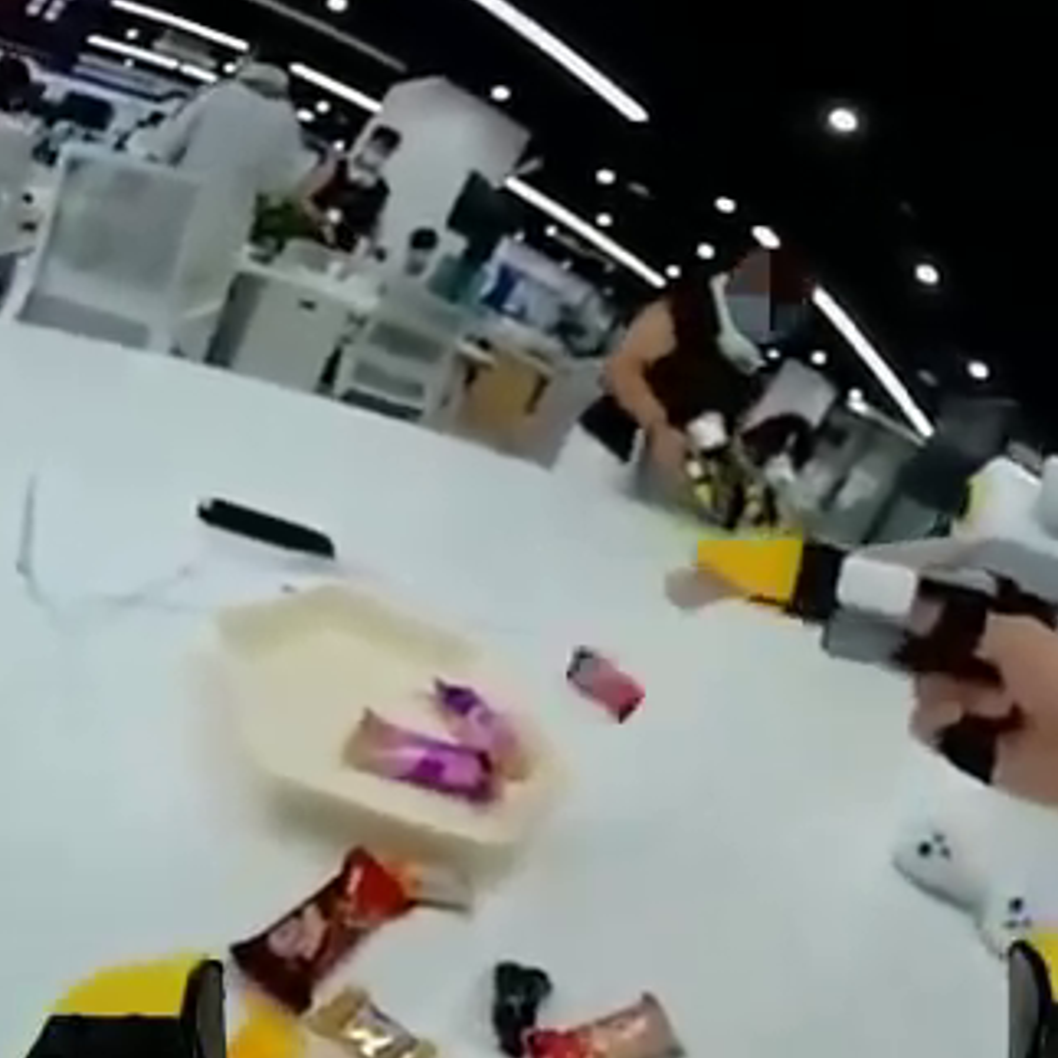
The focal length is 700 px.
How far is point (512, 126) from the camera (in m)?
4.567
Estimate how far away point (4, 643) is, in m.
0.256
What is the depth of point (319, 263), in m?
3.115
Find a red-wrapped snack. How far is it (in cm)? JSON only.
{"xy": [312, 938], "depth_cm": 23.2}
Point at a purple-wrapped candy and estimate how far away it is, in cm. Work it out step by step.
Location: (391, 751)
Edges: (353, 736), (492, 785)
Size in the image = sqrt((492 - 353)**2 + (785 - 736)**2) = 147 px
True size ~ 8.0 cm
Distance from the camera = focal length * true size / size in the image = 700 * 8.0 / 147 = 38.1 cm
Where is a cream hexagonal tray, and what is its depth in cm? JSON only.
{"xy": [312, 660], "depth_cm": 39.6}
